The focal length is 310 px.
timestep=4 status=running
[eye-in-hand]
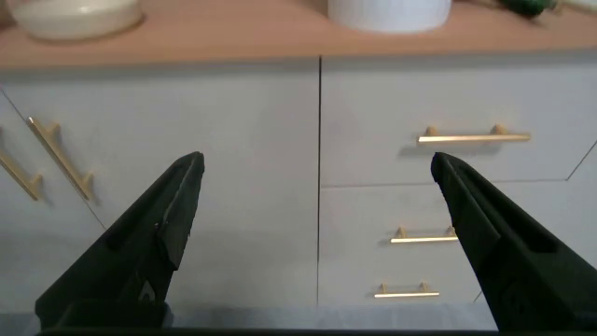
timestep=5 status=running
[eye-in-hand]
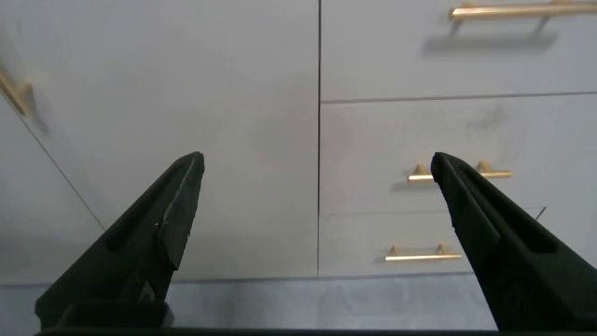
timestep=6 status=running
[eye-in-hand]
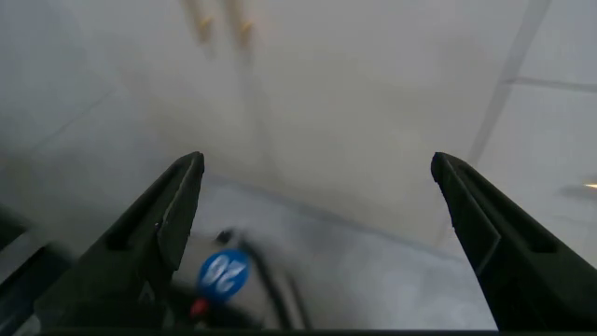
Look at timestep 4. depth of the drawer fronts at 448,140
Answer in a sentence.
The distance from the camera to the drawer fronts at 448,140 is 34.4 cm.
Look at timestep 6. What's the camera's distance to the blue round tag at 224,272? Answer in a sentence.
The depth of the blue round tag at 224,272 is 57.2 cm.
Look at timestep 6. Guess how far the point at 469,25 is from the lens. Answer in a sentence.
From the lens, the point at 469,25 is about 27.5 cm away.
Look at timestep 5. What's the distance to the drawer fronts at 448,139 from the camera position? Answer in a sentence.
The depth of the drawer fronts at 448,139 is 35.5 cm.
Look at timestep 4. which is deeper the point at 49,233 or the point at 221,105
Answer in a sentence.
Between the point at 49,233 and the point at 221,105, the object deeper in the scene is the point at 49,233.
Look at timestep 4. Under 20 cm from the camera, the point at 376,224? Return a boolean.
false
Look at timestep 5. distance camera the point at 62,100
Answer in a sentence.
Seen from the camera, the point at 62,100 lies at a depth of 31.6 cm.
